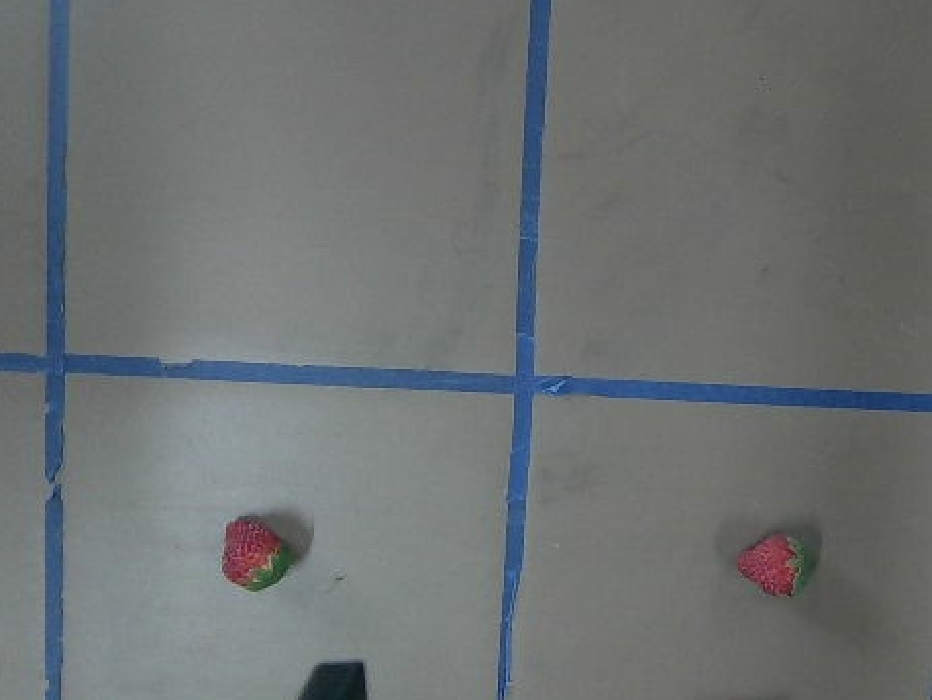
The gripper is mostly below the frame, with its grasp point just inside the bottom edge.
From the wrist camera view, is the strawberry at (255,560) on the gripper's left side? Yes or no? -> Yes.
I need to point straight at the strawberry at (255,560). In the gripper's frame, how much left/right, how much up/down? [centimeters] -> The alignment correction needed for the strawberry at (255,560) in the gripper frame is 17.7 cm to the left and 8.5 cm down.
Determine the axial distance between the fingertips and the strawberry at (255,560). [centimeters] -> The forward distance from the fingertips along the gripper's axis to the strawberry at (255,560) is 30.6 cm.
